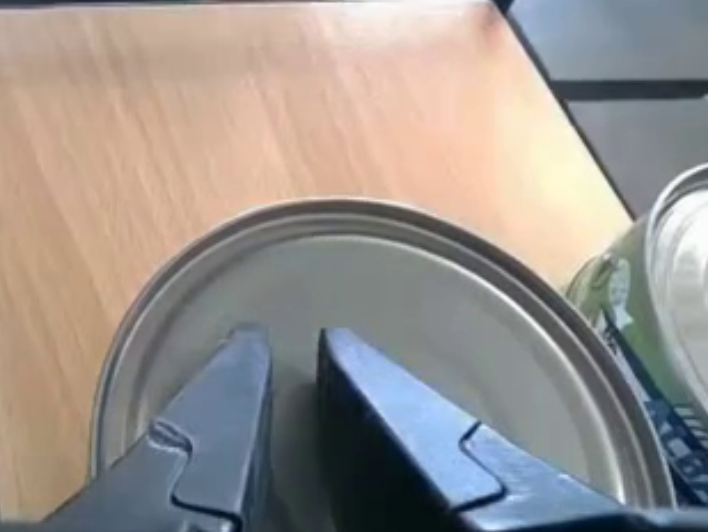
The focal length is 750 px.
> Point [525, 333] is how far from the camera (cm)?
12.5
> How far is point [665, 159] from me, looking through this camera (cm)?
172.2
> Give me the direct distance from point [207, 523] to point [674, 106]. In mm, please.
1948
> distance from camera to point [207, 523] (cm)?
5.6
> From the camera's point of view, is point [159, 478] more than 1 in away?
Yes.
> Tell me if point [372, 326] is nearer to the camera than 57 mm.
No.
